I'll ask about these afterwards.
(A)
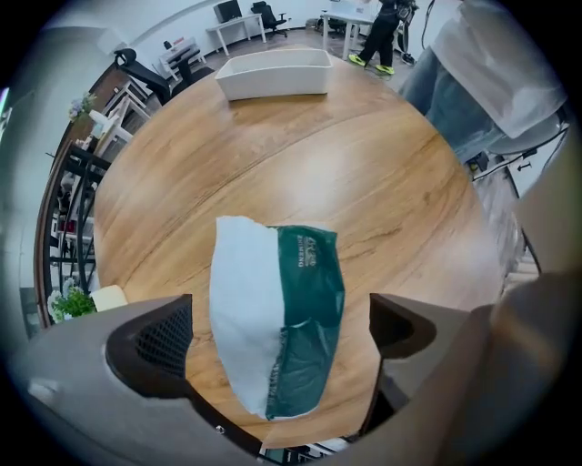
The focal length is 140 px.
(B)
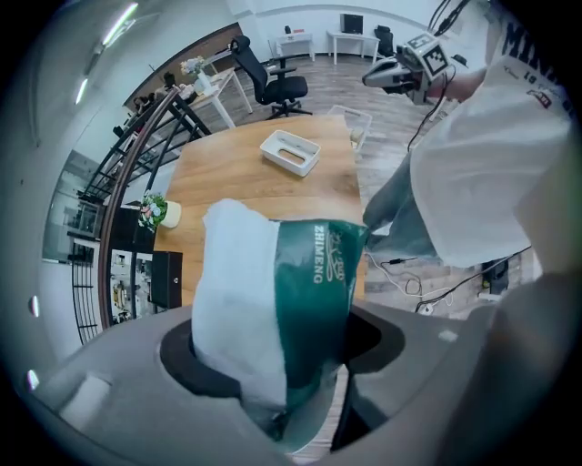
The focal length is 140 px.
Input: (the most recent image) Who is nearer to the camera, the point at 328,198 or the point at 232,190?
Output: the point at 328,198
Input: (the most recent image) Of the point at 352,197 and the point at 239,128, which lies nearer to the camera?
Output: the point at 352,197
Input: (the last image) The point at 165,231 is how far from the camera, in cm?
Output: approx. 59.3 cm
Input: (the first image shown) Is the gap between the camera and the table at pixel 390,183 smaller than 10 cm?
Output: nope
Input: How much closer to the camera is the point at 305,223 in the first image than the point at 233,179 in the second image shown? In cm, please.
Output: 38.6 cm
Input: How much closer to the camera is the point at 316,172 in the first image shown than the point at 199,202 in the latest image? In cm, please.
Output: 38.8 cm
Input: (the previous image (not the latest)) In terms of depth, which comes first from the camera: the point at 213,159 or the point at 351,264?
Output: the point at 351,264
